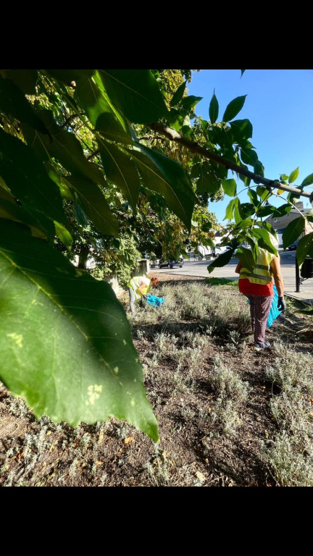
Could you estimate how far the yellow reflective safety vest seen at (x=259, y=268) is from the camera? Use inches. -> ~157.0 in
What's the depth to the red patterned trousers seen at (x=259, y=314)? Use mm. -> ~4230 mm
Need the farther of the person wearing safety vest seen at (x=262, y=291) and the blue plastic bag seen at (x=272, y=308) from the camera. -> the blue plastic bag
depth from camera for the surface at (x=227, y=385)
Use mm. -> ~3407 mm
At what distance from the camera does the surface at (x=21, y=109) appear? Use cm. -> ~103.3 cm
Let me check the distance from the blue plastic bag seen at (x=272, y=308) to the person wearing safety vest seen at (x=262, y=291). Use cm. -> ~87.8 cm
